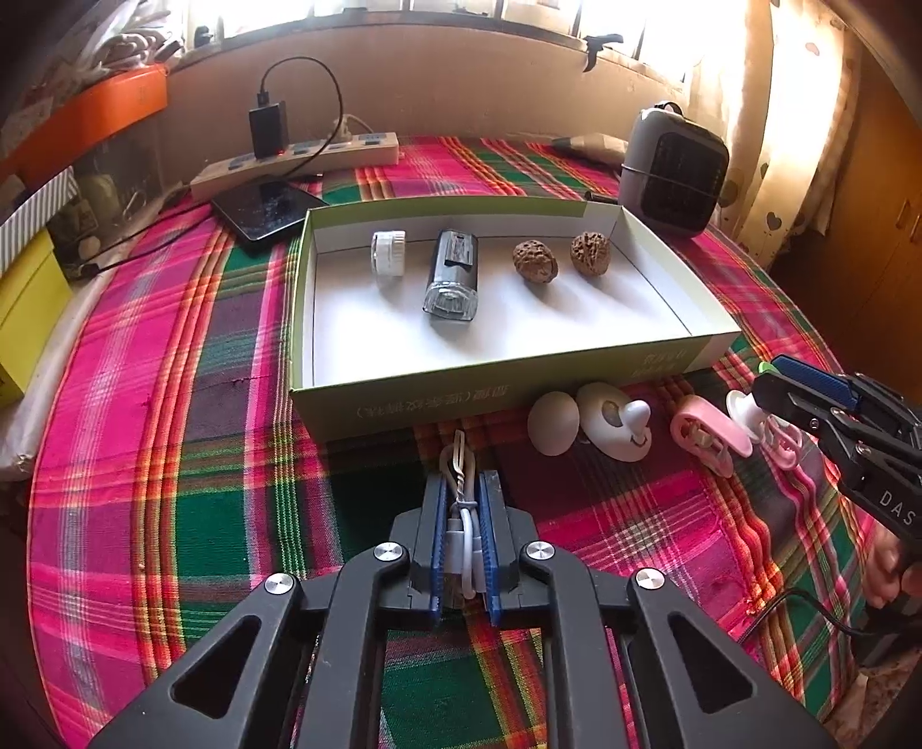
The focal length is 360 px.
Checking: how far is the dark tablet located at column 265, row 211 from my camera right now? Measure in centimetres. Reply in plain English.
The depth of the dark tablet located at column 265, row 211 is 23.9 centimetres.

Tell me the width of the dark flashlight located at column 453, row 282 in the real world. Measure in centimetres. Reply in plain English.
The dark flashlight located at column 453, row 282 is roughly 2.3 centimetres across.

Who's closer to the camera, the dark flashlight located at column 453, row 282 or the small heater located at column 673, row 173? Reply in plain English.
Between the small heater located at column 673, row 173 and the dark flashlight located at column 453, row 282, the nearer to the camera turns out to be the dark flashlight.

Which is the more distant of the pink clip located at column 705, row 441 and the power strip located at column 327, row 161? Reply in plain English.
Of the pink clip located at column 705, row 441 and the power strip located at column 327, row 161, the one with the larger depth is the power strip.

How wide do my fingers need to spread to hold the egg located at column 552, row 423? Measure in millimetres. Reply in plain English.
The breadth of the egg located at column 552, row 423 is about 20 millimetres.

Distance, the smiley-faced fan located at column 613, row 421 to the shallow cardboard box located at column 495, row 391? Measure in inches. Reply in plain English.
The estimated distance from the shallow cardboard box located at column 495, row 391 to the smiley-faced fan located at column 613, row 421 is 1.9 inches.

